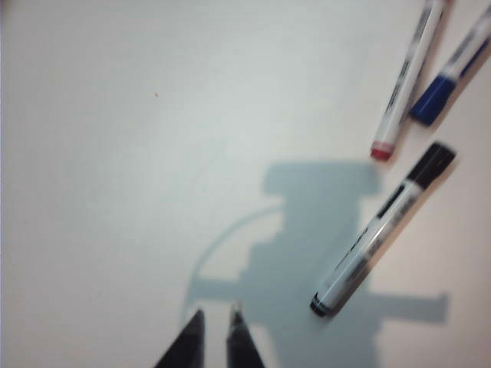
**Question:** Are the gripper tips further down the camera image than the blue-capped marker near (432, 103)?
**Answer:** Yes.

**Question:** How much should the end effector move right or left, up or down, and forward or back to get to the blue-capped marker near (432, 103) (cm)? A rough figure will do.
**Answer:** The move is 13 cm right, 1 cm up and 17 cm forward.

